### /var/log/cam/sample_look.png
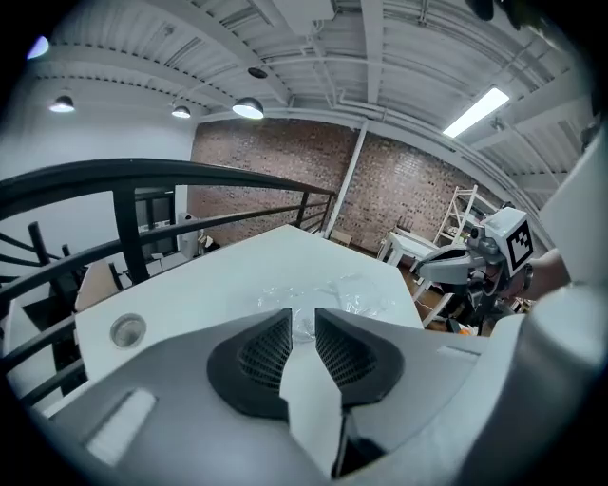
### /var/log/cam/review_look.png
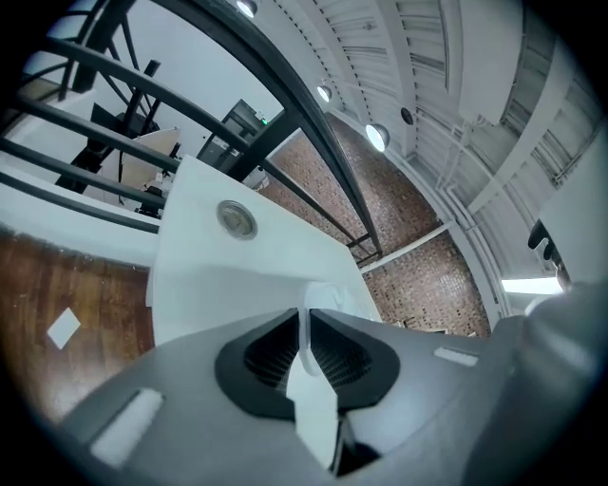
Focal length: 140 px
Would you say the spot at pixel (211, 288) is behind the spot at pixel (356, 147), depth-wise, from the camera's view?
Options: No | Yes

No

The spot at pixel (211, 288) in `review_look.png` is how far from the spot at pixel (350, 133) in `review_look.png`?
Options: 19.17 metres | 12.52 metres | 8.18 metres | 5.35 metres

5.35 metres

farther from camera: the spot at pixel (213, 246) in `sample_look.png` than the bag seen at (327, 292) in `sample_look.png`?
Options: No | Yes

Yes

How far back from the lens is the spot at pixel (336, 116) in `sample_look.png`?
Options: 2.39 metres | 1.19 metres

2.39 metres

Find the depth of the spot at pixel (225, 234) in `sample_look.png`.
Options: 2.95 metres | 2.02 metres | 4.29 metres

4.29 metres

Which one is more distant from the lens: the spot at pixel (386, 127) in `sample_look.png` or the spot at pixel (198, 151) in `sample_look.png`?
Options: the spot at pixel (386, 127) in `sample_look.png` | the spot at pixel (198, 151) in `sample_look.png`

the spot at pixel (198, 151) in `sample_look.png`

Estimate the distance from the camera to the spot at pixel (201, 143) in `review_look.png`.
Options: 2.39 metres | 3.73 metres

3.73 metres

